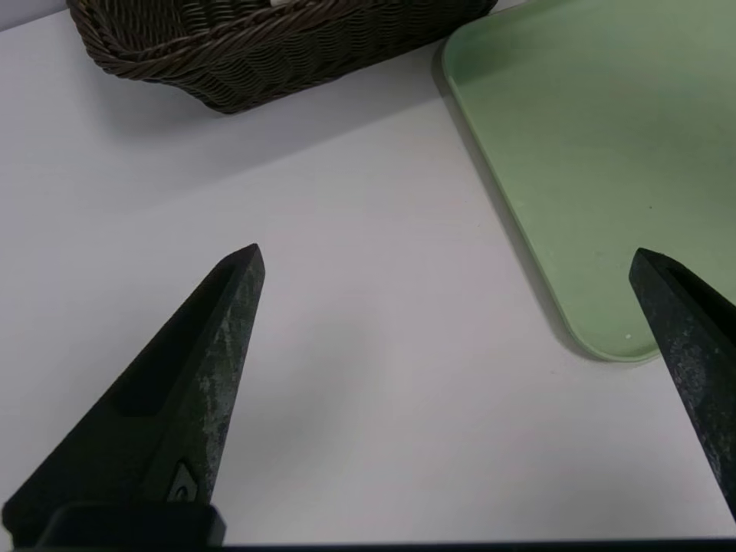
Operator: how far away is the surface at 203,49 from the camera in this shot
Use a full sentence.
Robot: In this image, the depth of the surface at 203,49 is roughly 281 mm.
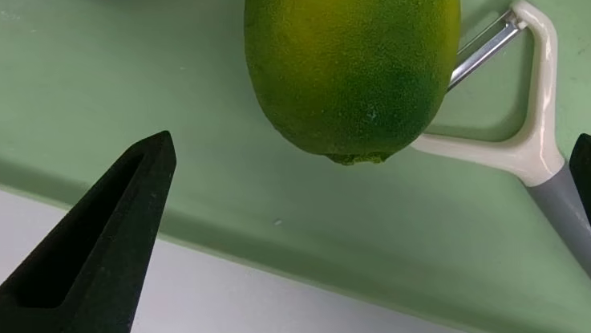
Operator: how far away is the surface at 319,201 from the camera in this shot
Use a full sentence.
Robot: In this image, the depth of the surface at 319,201 is roughly 211 mm.
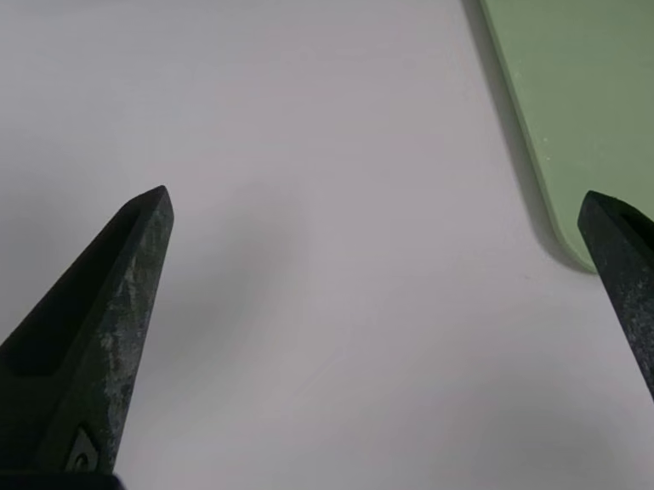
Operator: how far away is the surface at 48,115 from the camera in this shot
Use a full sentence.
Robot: In this image, the depth of the surface at 48,115 is roughly 306 mm.
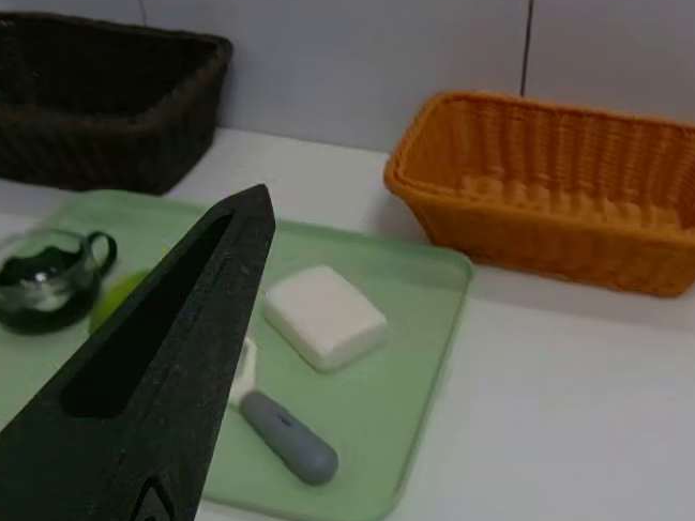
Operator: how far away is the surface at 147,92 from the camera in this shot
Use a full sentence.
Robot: In this image, the depth of the surface at 147,92 is roughly 788 mm.
